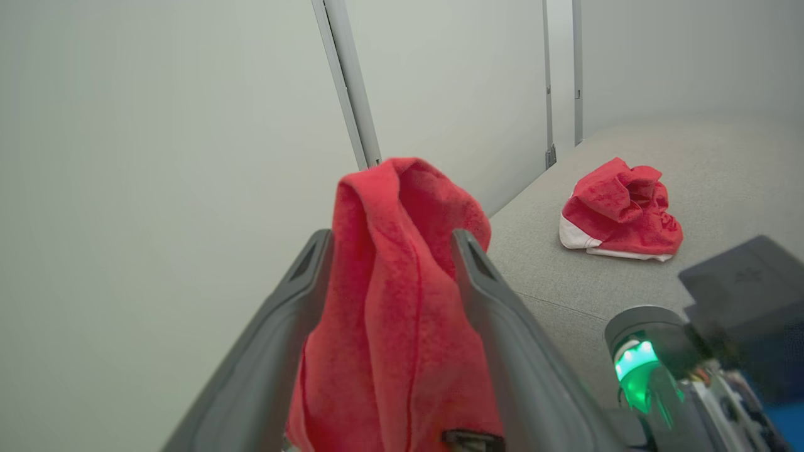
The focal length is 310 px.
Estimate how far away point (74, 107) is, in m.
0.36
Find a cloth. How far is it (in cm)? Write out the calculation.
Position in the image: (618, 223)
Edges: (618, 256), (628, 166)
Span in pixels = √((628 − 618)² + (256 − 166)²) = 91 px
Physical span ≈ 12.5 cm
Distance from the camera = focal length × physical span / span in pixels = 310 × 12.5 / 91 = 42.6 cm
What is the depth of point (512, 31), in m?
1.11
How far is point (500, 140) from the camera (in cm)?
114.2
